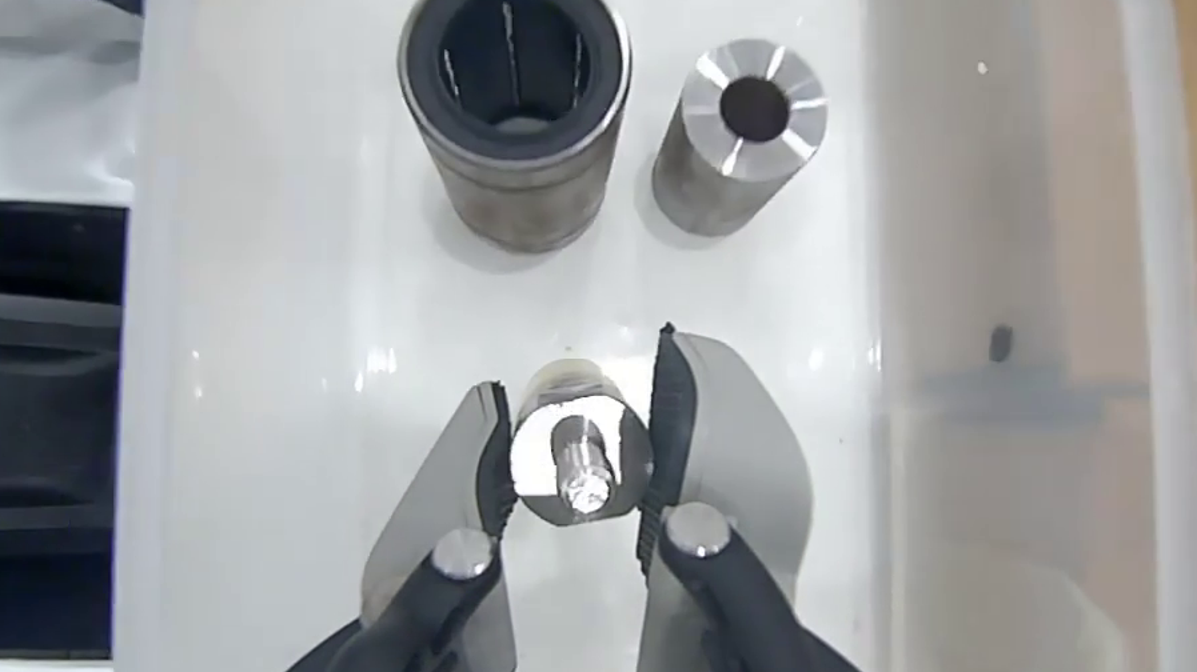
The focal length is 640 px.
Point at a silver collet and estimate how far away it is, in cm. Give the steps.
Location: (742, 146)
Edges: (684, 86), (783, 185)
Size in the image = √((783 - 684)² + (185 - 86)²) = 140 px
Physical size ≈ 3.6 cm
Distance from the camera = focal length × physical size / size in the image = 640 × 3.6 / 140 = 16.5 cm
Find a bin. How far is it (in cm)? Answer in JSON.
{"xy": [1146, 374], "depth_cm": 11.7}
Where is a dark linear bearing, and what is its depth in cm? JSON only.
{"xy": [514, 106], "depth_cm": 19.2}
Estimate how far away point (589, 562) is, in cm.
20.6
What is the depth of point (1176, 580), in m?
0.11
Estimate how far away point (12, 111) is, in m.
0.43
